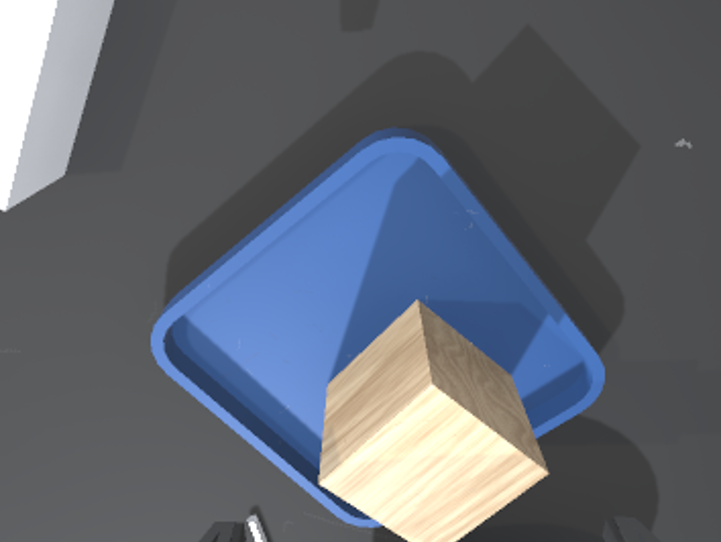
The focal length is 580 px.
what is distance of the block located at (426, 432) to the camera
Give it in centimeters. 12.7 centimeters
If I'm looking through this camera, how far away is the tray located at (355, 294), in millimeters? 155 millimeters
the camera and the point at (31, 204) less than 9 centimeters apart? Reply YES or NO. NO
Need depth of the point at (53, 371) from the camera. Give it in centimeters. 17.0 centimeters
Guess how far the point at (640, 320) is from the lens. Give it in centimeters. 16.1 centimeters
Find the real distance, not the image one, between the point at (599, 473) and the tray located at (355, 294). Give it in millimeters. 103 millimeters
